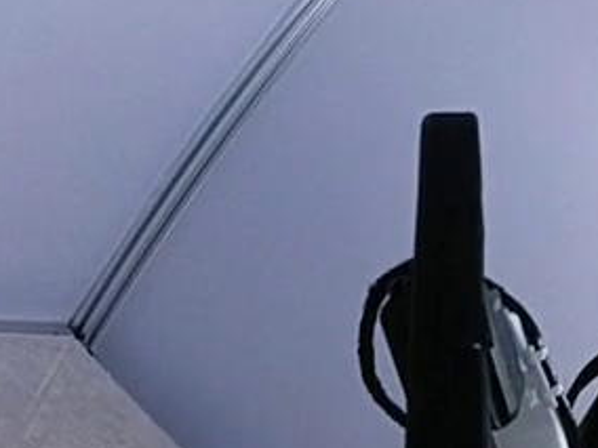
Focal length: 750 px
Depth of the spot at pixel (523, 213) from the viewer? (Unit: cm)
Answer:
It's about 75.7 centimeters away.
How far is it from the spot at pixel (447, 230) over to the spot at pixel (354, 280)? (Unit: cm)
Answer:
Somewhere around 69.0 centimeters.
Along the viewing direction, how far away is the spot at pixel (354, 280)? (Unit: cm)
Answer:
That's 81.0 centimeters.
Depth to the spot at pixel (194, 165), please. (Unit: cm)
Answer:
90.0 centimeters or so.
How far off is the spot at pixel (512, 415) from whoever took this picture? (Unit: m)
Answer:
The depth is 0.225 meters.
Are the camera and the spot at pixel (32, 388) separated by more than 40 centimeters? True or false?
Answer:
true
